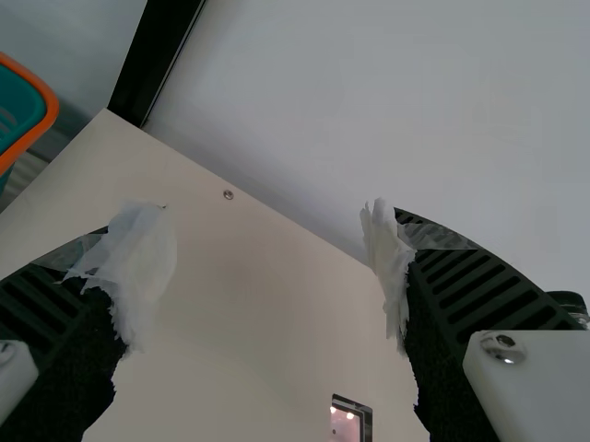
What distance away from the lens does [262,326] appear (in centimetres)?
39.4

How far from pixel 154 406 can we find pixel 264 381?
0.110 meters

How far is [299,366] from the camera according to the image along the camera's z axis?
1.299ft

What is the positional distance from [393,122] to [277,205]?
209 mm

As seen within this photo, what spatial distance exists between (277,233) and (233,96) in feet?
0.598

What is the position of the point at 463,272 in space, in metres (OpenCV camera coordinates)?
(0.042, 0.014, 0.090)

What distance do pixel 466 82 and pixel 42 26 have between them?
0.479m

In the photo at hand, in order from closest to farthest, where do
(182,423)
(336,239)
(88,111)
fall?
1. (182,423)
2. (88,111)
3. (336,239)

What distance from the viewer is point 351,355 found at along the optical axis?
449 millimetres

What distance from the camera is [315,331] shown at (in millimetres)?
435

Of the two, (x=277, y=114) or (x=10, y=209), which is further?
(x=277, y=114)

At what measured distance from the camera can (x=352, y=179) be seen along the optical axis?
51.0cm

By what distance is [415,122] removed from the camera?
444mm

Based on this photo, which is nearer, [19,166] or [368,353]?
[19,166]

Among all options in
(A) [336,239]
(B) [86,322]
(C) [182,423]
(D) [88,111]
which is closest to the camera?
(B) [86,322]

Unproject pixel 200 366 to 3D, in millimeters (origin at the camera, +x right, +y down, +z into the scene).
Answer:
(-88, 140, 332)

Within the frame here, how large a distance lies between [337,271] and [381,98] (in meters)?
0.240

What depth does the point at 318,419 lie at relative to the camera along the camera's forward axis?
37.8 centimetres

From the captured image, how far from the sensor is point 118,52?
410 mm

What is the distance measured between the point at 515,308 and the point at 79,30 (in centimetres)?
48.6

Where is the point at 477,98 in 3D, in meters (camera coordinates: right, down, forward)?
(0.210, -0.135, 0.411)

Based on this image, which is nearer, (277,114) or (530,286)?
(530,286)

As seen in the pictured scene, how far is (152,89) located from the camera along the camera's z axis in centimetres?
40.3
